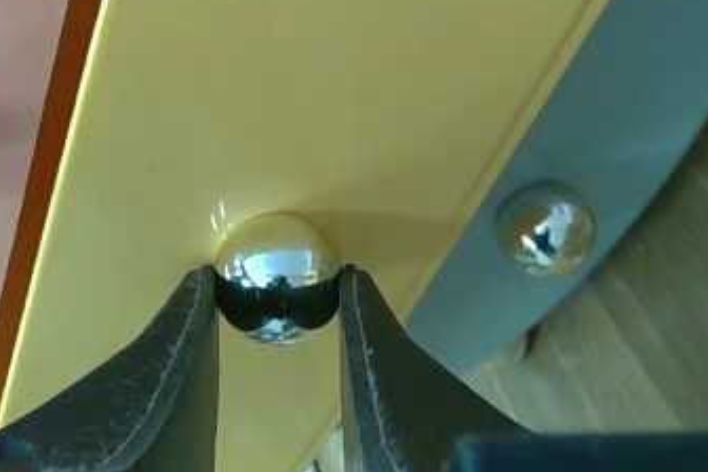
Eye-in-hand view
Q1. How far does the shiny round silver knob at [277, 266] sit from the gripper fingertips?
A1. It measures 1.6 cm.

